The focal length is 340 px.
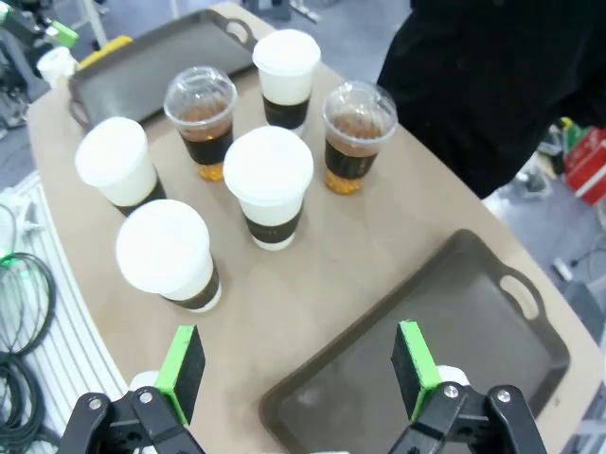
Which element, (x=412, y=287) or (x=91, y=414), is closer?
(x=91, y=414)

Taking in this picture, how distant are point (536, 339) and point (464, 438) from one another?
0.470 metres

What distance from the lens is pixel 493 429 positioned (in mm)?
77

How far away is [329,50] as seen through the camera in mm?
2009

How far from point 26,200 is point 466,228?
2.944ft

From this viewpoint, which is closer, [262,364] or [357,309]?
[262,364]

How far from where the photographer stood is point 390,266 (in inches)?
18.48

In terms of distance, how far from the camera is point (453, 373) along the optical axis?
0.331ft

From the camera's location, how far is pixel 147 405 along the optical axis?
84mm

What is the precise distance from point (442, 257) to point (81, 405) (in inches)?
18.55

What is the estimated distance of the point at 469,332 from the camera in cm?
43.0

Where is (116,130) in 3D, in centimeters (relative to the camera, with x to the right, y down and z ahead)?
(-16.3, -9.2, 25.9)

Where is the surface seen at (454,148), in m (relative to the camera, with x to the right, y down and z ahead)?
(0.283, -0.164, 0.588)

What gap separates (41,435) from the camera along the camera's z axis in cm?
42.2

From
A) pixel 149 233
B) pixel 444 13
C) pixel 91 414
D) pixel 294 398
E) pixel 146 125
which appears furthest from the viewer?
pixel 146 125

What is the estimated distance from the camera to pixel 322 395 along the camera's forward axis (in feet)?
1.275

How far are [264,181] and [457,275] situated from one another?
12.51 inches

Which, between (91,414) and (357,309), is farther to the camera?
(357,309)

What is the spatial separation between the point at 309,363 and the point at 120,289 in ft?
0.912

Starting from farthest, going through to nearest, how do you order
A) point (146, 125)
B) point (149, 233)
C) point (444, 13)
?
point (146, 125) → point (444, 13) → point (149, 233)

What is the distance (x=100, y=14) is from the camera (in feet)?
7.178

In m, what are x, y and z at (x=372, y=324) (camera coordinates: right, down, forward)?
(0.088, 0.114, 0.426)

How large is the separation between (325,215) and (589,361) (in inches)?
20.65
